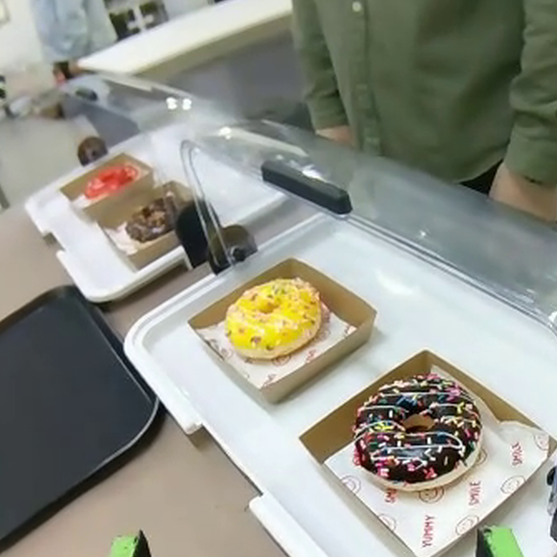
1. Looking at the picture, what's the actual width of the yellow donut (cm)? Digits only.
9
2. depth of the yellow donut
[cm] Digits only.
52
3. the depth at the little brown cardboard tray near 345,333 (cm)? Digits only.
54
